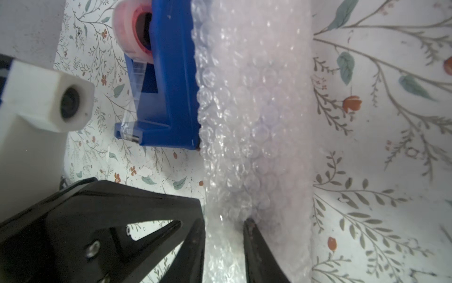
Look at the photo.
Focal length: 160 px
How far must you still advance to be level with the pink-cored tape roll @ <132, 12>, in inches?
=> 3.2 in in the pointing direction.
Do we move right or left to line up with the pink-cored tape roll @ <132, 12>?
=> Easy: left.
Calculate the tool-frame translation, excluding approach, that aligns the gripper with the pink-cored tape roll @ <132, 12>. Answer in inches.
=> It's 2.8 in left and 4.5 in up in the gripper's frame.
